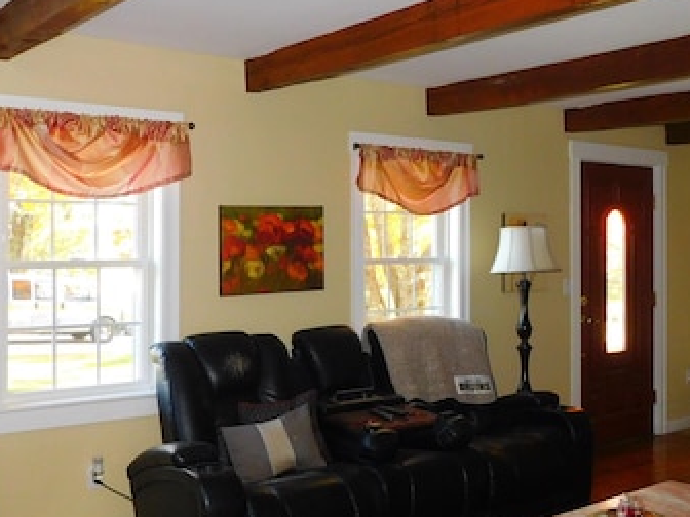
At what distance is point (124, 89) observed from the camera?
420 centimetres

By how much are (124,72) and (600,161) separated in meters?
3.57

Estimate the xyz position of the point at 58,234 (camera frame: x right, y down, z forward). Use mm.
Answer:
(-1354, -116, 4144)

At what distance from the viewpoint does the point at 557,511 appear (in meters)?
4.30

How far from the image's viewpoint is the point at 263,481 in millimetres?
3585

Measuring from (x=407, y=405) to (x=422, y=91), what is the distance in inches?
79.2

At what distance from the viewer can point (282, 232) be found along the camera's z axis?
15.2 feet

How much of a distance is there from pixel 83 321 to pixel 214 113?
1226mm

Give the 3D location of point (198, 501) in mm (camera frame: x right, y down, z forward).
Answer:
(-555, 926, 3316)

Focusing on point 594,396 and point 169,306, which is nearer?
point 169,306

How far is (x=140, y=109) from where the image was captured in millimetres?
4237

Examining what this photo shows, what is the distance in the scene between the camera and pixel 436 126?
17.4 feet

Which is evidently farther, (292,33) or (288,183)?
(288,183)

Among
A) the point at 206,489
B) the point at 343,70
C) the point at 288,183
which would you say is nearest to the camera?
the point at 206,489

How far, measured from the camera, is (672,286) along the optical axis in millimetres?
6610

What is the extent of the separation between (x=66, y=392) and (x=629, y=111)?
3812 mm

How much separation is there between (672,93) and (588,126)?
70 centimetres

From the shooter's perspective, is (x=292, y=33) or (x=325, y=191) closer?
(x=292, y=33)

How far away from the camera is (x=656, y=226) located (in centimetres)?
653

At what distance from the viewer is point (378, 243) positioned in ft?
16.9

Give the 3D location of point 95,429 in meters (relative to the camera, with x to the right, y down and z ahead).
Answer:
(-1.18, 0.81, 4.17)

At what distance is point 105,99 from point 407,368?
2.09 m

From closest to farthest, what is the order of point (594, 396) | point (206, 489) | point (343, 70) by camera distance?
point (206, 489)
point (343, 70)
point (594, 396)
